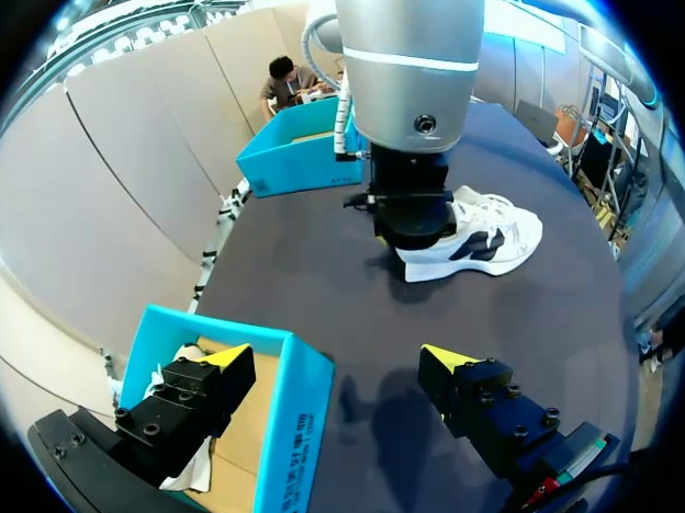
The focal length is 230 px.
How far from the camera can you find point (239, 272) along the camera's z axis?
18.41 inches

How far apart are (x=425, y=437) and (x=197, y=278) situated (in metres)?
1.71

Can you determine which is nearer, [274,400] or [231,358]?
[231,358]

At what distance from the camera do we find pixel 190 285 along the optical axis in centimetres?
138.3

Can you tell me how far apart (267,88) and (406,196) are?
7.242 ft

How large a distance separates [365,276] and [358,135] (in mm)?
383

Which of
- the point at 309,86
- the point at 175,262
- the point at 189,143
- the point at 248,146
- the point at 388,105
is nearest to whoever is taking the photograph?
the point at 388,105

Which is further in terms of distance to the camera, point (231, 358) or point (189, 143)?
point (189, 143)

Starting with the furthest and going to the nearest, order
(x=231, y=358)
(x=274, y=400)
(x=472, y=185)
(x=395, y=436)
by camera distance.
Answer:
(x=472, y=185)
(x=395, y=436)
(x=274, y=400)
(x=231, y=358)

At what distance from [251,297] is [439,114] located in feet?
1.37

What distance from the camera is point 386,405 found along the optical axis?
26.0 cm

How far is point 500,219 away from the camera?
0.29 m

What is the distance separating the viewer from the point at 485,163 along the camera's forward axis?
0.50 meters

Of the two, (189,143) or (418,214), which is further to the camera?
(189,143)

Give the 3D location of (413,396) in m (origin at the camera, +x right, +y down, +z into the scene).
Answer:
(0.095, 0.185, 0.258)

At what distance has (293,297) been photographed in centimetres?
39.7

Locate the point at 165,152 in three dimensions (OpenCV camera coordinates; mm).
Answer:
(-1284, -766, 1198)

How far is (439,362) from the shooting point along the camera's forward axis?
0.09 metres

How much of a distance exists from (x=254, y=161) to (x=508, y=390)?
607 millimetres

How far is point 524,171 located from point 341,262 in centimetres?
55.0

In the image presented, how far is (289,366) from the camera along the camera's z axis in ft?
0.63

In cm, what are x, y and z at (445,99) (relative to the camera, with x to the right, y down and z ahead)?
(6.6, -10.1, 11.3)

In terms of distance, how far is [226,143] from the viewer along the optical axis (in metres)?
1.90
